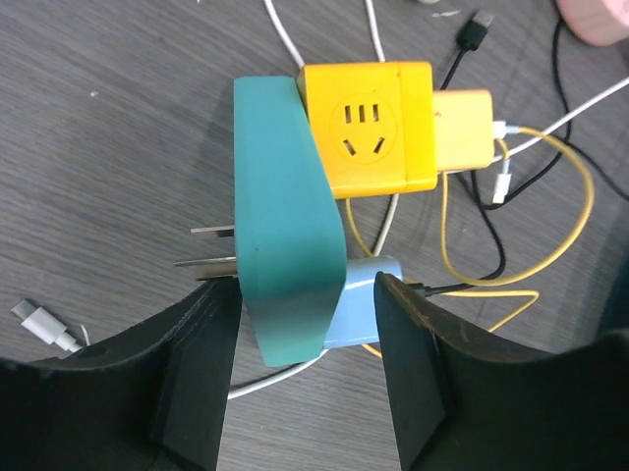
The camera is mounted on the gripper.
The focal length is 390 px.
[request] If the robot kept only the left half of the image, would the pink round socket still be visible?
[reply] No
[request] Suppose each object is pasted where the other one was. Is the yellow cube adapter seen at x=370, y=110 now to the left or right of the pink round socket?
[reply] Right
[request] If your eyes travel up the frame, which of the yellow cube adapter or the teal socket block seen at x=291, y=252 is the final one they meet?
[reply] The yellow cube adapter
